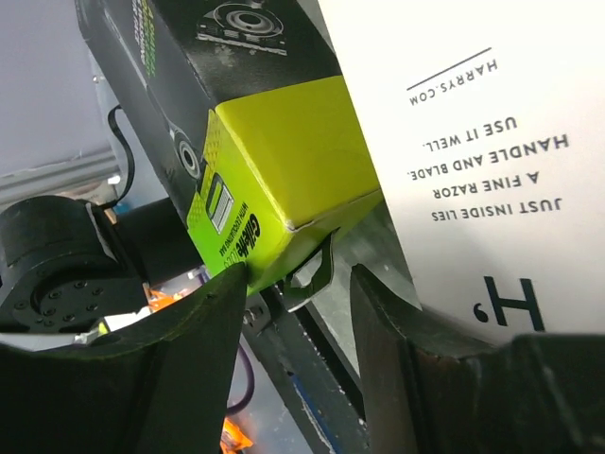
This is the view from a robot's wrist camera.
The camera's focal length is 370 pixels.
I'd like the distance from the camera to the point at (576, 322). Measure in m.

0.068 m or so.

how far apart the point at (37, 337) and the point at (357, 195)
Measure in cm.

Around 23.4 cm, point to point.

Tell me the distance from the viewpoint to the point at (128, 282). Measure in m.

Somewhere near 0.241 m.

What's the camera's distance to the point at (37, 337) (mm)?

Approximately 231 mm.

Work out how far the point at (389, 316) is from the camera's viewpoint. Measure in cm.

I'd say 8.9 cm.

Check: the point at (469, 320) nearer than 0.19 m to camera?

yes

